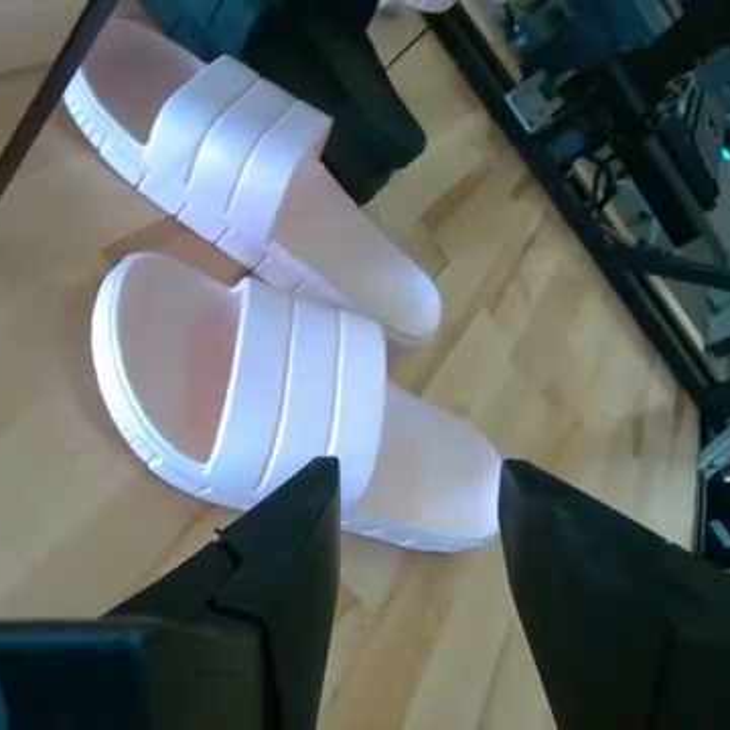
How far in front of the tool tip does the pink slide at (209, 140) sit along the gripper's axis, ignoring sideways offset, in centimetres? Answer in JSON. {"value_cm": 23.3}
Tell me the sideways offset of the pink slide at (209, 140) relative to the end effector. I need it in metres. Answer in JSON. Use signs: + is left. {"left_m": 0.083}
